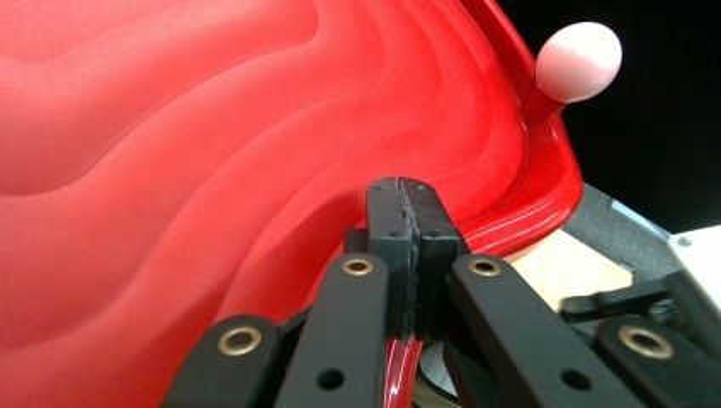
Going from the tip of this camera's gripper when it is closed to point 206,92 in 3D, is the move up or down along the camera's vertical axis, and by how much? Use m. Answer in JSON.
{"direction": "up", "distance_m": 0.032}

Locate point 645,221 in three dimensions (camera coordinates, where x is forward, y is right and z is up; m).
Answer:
(1.368, 1.064, -0.066)

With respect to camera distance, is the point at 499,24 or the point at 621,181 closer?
the point at 499,24

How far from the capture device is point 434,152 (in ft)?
0.452

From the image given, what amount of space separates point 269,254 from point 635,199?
5.206 ft

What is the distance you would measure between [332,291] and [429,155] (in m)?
0.084

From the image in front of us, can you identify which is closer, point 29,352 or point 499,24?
point 29,352

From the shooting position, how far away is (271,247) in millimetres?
96

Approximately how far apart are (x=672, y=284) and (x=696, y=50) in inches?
42.95

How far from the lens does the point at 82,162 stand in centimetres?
8.0

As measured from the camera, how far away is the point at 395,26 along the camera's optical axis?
144 mm

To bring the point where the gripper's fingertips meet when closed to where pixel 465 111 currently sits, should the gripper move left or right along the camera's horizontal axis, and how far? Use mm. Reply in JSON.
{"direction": "right", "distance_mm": 33}

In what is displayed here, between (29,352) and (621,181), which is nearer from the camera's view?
(29,352)

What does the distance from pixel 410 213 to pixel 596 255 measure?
0.584 meters

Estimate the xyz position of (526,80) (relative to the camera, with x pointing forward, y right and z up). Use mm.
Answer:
(169, 76, 57)

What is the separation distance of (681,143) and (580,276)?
0.904 metres

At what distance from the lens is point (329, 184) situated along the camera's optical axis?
111 mm

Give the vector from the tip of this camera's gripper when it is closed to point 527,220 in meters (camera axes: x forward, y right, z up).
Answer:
(0.016, 0.048, -0.004)

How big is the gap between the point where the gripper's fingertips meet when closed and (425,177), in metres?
0.027

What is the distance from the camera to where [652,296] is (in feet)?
0.640

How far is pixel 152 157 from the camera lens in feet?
0.287

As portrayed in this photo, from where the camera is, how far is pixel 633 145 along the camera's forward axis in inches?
46.21

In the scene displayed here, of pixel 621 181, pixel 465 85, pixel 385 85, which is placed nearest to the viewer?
pixel 385 85

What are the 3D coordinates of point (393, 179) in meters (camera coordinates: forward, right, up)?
(0.104, 0.009, 0.007)

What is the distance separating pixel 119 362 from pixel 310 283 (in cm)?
4.5

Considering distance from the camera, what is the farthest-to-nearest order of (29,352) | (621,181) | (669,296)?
(621,181) → (669,296) → (29,352)

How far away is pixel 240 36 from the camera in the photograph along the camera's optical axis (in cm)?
10.7
